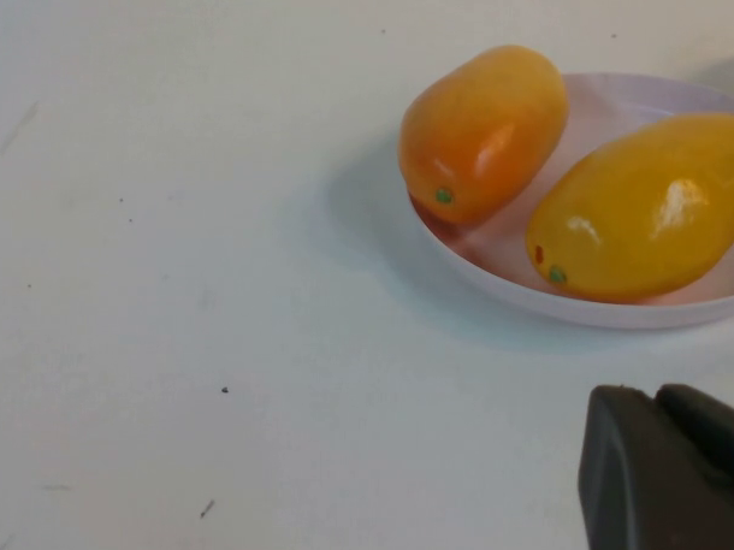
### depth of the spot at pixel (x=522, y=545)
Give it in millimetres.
222 mm.

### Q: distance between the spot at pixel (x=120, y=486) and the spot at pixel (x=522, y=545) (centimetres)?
13.8 cm.

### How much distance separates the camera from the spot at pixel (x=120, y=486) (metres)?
0.254 m.

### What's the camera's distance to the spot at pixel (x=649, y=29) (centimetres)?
48.3 cm.

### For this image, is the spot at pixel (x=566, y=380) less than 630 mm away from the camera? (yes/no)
Yes.

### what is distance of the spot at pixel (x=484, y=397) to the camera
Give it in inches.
10.5 in.

